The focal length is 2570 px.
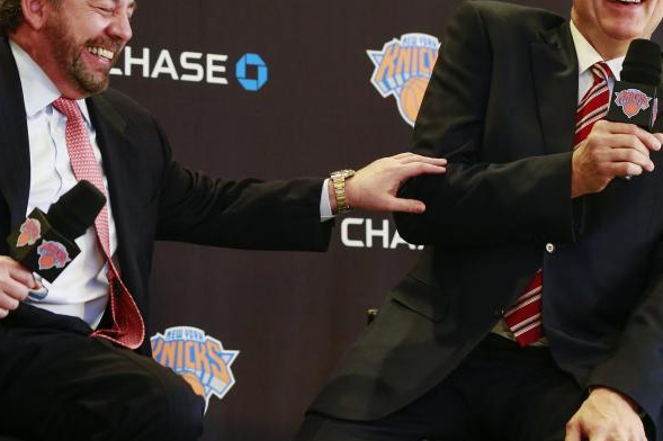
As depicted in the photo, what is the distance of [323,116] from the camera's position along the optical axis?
7887 mm

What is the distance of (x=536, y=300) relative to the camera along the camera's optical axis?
18.9 ft

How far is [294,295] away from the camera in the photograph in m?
7.78

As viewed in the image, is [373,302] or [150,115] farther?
[373,302]

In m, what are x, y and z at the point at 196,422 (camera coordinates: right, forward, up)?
(-0.29, 5.51, -0.43)

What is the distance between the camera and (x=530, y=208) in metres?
5.50

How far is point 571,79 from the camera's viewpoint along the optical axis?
235 inches

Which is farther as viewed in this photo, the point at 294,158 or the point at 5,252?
the point at 294,158

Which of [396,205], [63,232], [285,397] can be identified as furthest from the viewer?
[285,397]

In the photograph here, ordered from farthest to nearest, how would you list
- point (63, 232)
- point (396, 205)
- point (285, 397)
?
1. point (285, 397)
2. point (396, 205)
3. point (63, 232)

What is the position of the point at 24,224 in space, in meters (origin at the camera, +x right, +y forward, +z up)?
(-0.60, 4.99, -0.01)

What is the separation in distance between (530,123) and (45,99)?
117cm

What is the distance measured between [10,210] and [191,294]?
187 cm

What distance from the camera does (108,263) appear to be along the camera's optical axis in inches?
237

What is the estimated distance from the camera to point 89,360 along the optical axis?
5.63 m

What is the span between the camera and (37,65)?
20.6 ft

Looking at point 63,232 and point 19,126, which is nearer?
point 63,232

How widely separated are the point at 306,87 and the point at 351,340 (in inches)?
30.9

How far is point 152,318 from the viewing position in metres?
7.50

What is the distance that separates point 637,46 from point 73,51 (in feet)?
5.63

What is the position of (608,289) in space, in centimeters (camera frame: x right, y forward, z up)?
(61, 572, -15)

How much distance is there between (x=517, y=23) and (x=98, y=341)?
1.27 meters

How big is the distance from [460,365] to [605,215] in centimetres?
47
